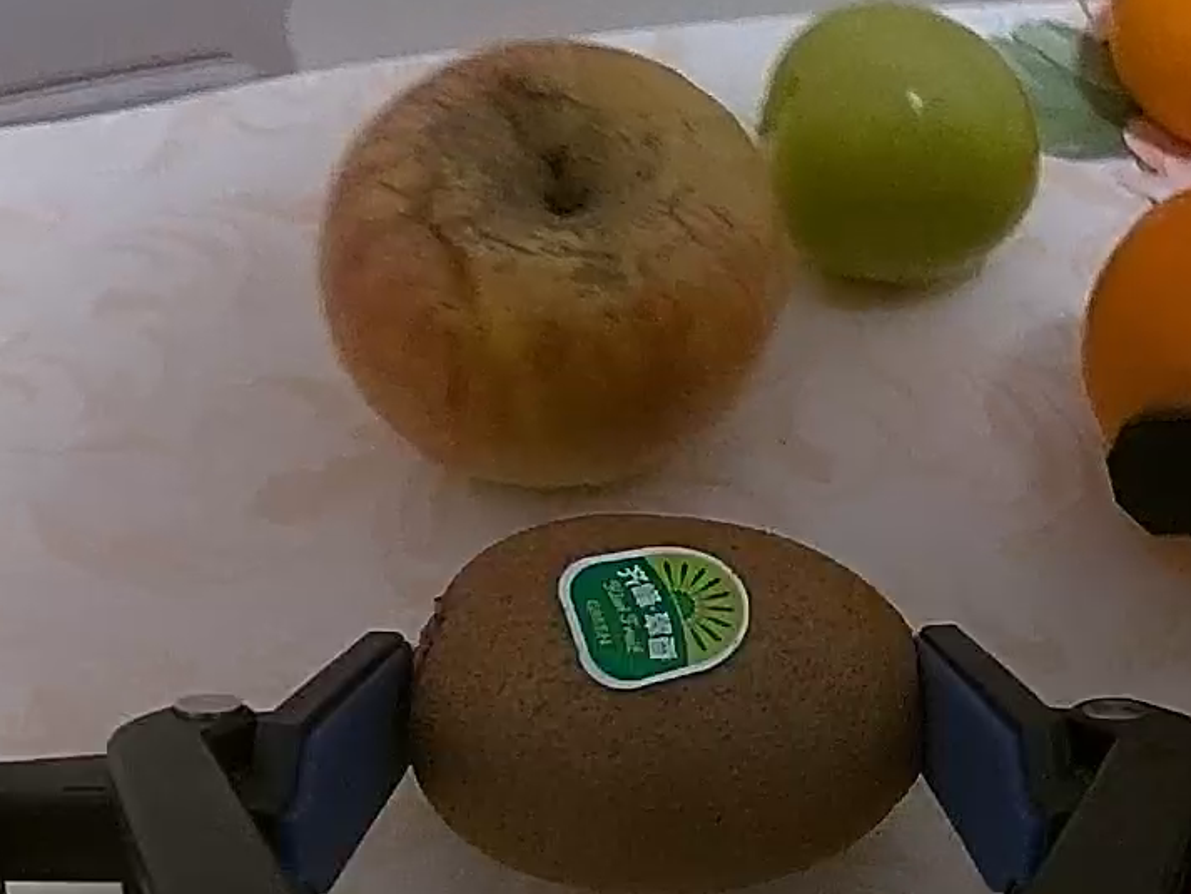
Question: Width of the kiwi please.
Answer: 56mm

Question: Does the kiwi or the green apple seen at x=899, y=131 sit farther from the camera?
Answer: The green apple

